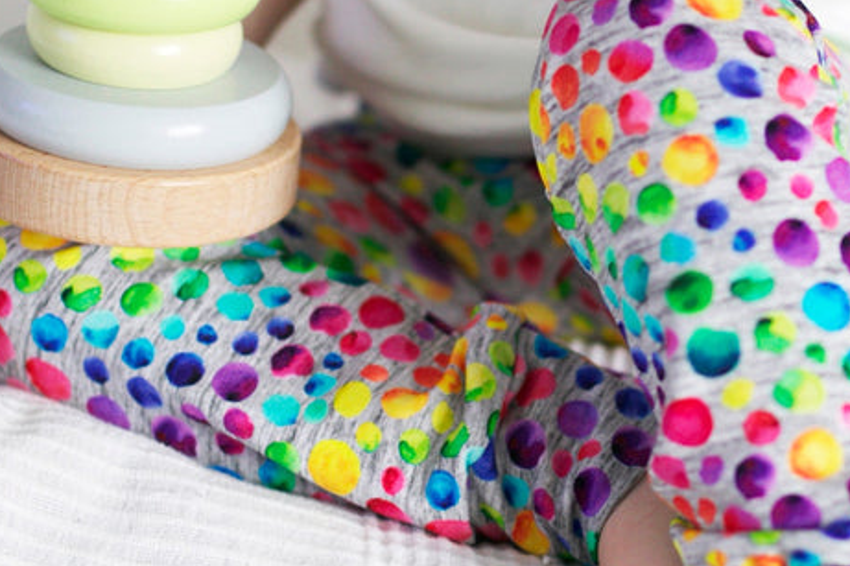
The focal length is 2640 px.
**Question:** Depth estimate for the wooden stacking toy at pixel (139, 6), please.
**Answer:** around 75.1 cm

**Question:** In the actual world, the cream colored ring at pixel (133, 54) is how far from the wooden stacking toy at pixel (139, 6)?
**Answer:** around 1.5 cm

